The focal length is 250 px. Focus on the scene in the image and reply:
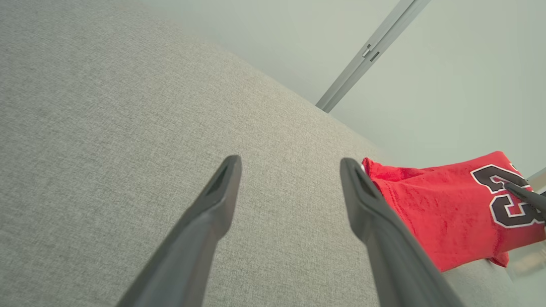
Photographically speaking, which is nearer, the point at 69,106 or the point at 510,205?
the point at 69,106

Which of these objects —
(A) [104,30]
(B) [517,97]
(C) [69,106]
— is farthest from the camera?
(B) [517,97]

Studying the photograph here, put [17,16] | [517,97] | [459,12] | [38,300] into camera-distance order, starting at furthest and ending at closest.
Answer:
1. [517,97]
2. [459,12]
3. [17,16]
4. [38,300]

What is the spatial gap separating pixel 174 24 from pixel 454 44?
777 mm

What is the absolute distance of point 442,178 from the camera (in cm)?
33.0

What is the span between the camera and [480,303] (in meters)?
0.347

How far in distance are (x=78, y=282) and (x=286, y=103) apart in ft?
1.131

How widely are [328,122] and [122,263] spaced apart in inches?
15.39

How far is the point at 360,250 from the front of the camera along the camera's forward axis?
273 mm

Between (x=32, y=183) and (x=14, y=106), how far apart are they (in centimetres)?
6.9

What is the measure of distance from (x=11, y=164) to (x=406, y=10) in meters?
0.835

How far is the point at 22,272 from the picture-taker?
0.134 metres

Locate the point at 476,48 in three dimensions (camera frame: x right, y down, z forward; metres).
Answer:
(0.617, -0.319, 0.707)

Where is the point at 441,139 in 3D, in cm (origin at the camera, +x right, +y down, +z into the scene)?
(64.1, -5.5, 90.7)

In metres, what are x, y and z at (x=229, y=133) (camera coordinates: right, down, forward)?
(-0.048, -0.023, 0.281)

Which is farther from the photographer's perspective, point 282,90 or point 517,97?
point 517,97

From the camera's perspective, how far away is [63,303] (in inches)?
5.38

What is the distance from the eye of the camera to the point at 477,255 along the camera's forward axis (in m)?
0.294

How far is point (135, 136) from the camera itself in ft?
0.707

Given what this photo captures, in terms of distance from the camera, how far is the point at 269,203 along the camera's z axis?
0.247 metres

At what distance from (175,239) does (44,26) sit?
1.018 feet

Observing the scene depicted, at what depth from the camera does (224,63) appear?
397mm

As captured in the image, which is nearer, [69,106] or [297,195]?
[69,106]
